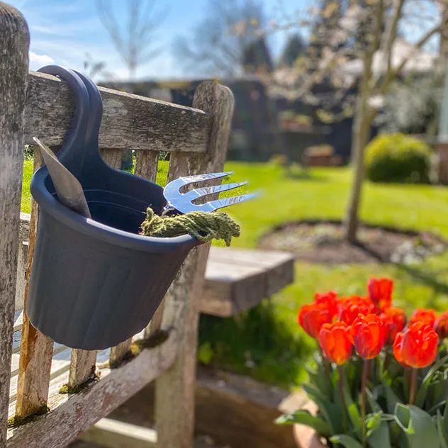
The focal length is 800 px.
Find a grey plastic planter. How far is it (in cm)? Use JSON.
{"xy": [98, 249], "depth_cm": 98.7}
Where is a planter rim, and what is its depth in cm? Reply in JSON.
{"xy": [100, 227], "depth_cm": 97.2}
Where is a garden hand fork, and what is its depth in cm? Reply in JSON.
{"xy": [201, 192], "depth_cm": 108.4}
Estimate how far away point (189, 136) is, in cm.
137.0
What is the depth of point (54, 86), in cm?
107.4
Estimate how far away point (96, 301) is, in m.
1.03
